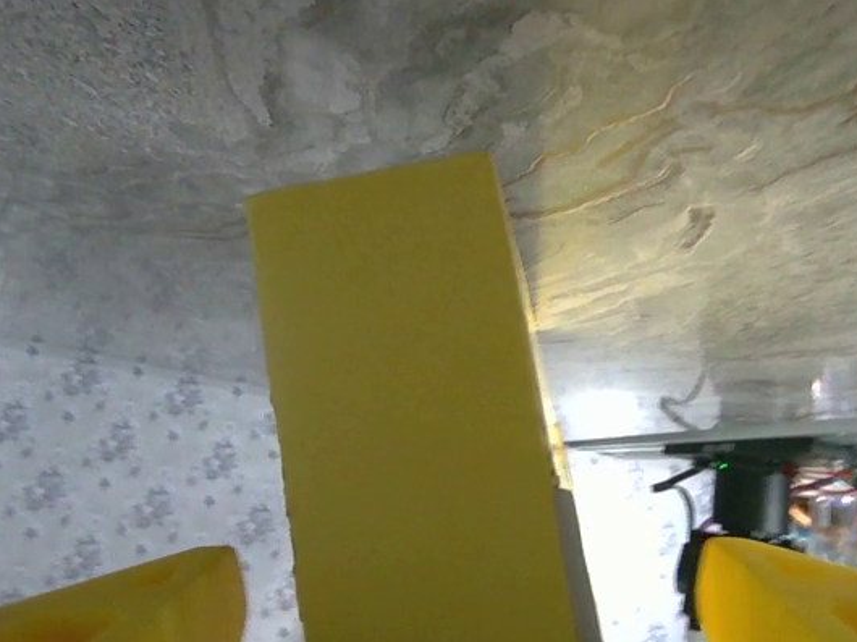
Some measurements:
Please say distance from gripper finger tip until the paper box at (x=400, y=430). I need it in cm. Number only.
3.4
